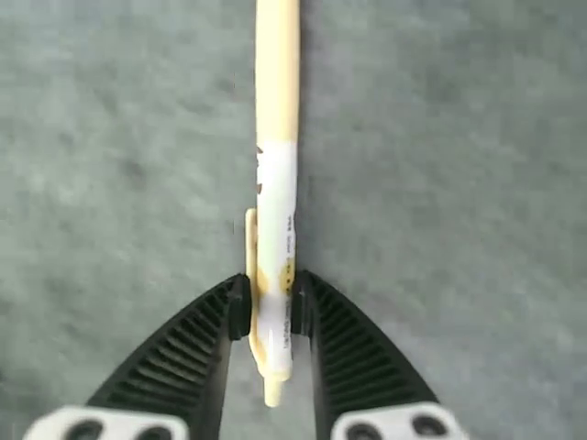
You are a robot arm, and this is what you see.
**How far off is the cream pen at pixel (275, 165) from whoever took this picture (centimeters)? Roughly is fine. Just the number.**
11

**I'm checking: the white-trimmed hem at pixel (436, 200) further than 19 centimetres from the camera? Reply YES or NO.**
not in this picture

